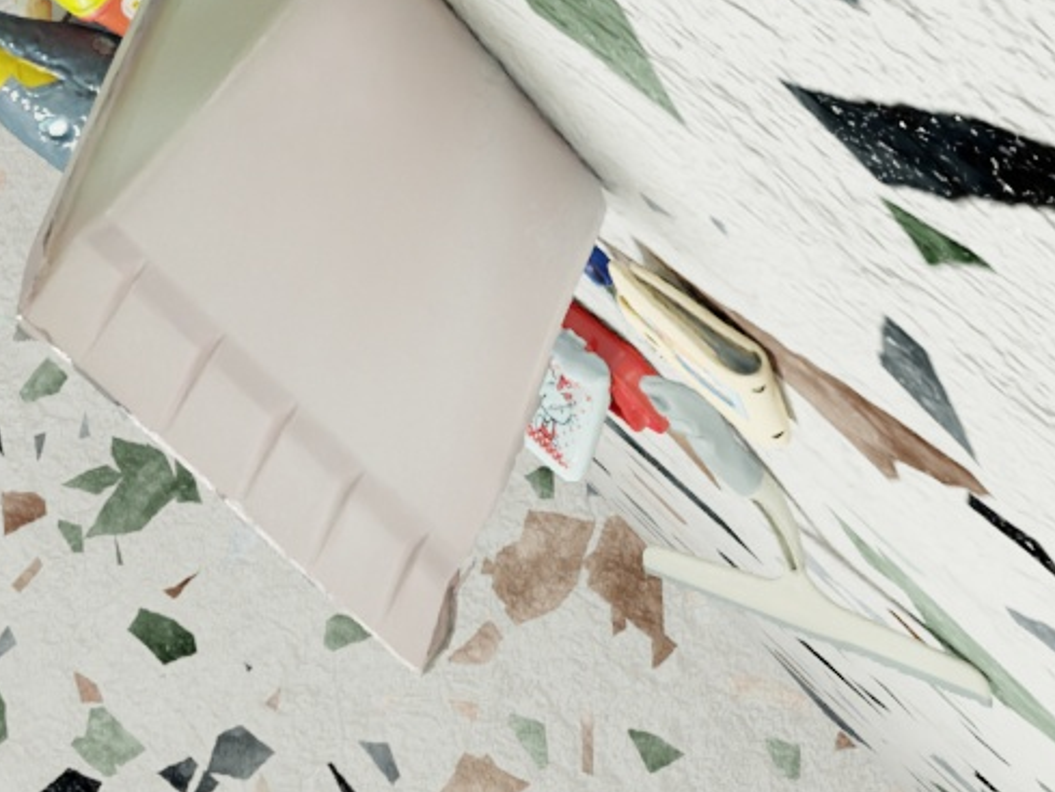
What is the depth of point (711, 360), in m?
0.85
